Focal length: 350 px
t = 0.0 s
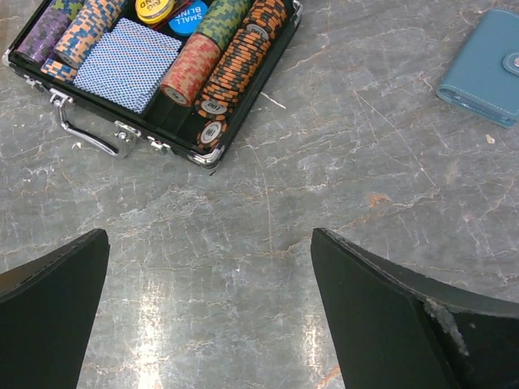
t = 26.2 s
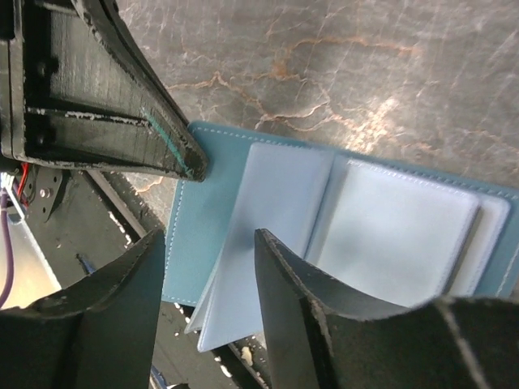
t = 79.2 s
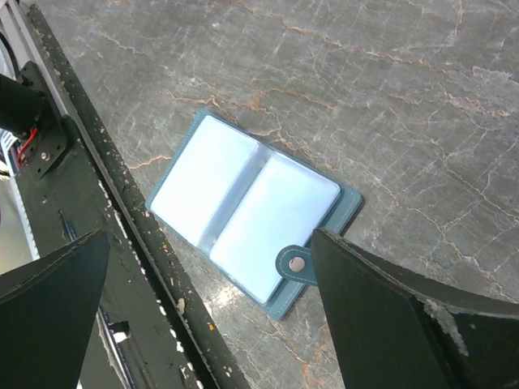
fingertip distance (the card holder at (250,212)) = 11.6 cm
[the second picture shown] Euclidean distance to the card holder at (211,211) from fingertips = 2.8 cm
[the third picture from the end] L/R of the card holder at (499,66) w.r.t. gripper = right
